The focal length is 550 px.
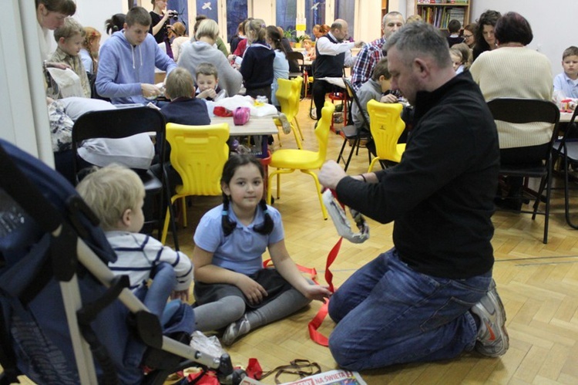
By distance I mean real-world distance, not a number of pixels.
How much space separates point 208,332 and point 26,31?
152 cm

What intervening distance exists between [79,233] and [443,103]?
4.21 feet

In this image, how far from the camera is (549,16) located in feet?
21.7

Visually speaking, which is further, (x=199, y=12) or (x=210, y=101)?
(x=199, y=12)

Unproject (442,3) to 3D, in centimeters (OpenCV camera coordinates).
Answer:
(234, -287, 838)

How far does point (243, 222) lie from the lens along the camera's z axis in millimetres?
2428

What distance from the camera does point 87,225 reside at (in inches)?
45.0

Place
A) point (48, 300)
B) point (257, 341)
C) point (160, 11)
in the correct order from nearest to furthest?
point (48, 300)
point (257, 341)
point (160, 11)

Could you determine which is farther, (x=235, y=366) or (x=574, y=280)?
(x=574, y=280)

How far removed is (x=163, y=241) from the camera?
128 inches

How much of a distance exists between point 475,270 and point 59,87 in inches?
97.8

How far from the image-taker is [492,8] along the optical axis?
25.4 feet

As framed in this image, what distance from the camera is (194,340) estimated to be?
1.77m

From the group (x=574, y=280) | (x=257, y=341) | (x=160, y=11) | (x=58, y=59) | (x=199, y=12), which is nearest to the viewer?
(x=257, y=341)

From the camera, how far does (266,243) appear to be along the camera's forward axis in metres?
2.47

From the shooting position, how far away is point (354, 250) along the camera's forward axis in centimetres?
324

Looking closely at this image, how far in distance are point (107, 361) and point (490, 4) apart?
7.93 metres

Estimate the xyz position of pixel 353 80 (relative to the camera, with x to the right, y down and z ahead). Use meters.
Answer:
(0.61, -1.06, 5.23)

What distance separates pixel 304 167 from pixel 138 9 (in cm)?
158

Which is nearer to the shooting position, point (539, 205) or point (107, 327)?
point (107, 327)

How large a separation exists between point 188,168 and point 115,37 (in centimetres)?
139

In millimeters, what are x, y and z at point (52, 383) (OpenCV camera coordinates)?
(-598, 484, 1396)

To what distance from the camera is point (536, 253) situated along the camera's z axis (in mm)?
3225
